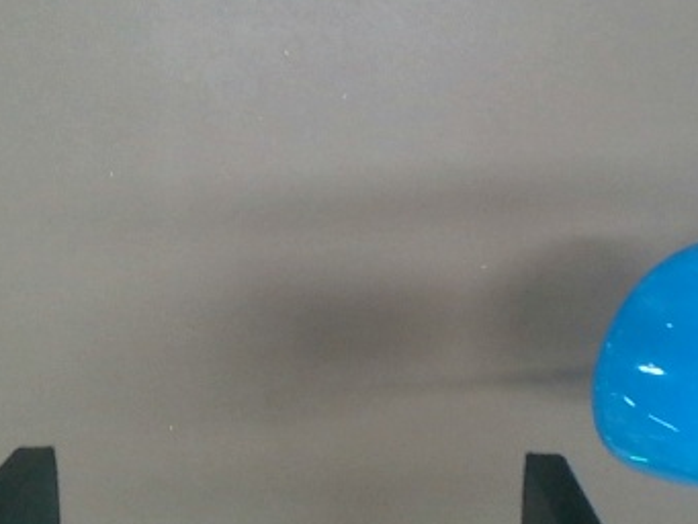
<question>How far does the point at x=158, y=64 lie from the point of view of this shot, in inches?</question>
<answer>About 20.8 inches.</answer>
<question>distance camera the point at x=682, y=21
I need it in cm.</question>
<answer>About 51.7 centimetres.</answer>
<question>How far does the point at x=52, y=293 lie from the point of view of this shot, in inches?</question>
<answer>The point at x=52, y=293 sits about 22.5 inches away.</answer>
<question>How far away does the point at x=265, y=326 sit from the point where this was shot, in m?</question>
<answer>About 0.575 metres.</answer>
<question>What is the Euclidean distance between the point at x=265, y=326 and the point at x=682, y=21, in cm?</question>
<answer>That's roughly 35.7 centimetres.</answer>
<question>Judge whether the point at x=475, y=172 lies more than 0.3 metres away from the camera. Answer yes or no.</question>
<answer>yes</answer>
